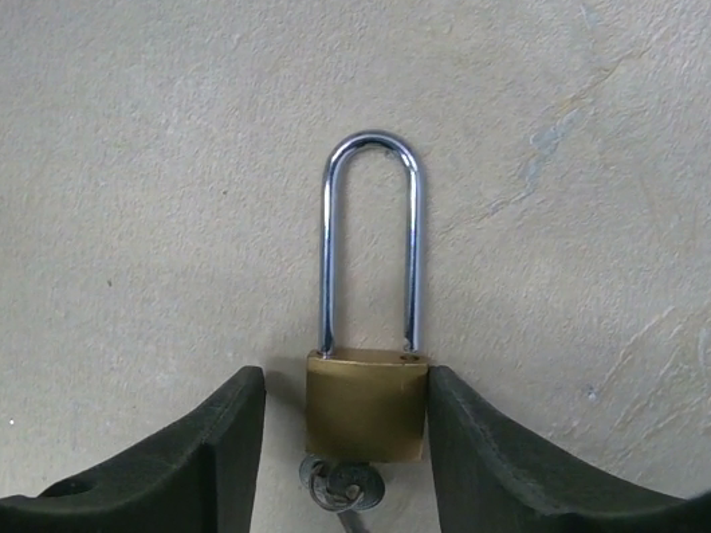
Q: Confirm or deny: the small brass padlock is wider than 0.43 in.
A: Yes
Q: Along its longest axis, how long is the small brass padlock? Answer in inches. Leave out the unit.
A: 3.2
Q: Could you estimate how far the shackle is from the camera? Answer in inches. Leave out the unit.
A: 5.4
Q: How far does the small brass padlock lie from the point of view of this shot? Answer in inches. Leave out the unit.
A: 5.6
